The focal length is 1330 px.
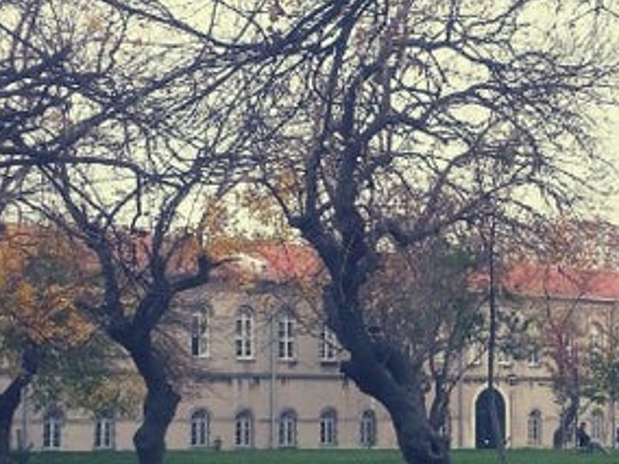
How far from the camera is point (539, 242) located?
76.4 ft

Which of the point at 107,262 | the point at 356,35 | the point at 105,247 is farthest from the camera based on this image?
the point at 107,262

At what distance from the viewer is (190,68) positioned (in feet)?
35.6

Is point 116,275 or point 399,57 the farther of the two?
point 116,275

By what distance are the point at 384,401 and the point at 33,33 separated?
14.9 metres

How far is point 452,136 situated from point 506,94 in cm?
494

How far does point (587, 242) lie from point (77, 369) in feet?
77.3

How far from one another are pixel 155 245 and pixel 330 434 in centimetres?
5385

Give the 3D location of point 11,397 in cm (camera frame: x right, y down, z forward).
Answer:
(-907, 506, 4121)

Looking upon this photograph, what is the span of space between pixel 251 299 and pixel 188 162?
138 ft

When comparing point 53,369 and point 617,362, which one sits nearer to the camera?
point 53,369

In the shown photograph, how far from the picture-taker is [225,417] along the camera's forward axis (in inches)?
2784

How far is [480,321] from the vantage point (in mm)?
43815

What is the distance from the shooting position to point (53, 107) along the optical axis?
13696 mm

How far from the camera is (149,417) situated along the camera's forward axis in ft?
110

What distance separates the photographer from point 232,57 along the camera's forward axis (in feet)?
35.9

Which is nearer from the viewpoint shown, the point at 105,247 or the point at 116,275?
the point at 105,247

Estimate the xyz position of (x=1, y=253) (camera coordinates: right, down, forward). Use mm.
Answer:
(-6683, 473, 29302)

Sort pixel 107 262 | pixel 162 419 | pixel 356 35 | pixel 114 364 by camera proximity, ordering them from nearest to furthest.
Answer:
pixel 356 35, pixel 107 262, pixel 162 419, pixel 114 364

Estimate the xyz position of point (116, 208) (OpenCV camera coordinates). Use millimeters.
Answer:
(-2091, -261, 14598)

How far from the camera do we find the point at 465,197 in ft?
73.2

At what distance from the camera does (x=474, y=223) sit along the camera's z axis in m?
23.2

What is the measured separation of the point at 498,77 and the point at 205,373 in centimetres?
4877
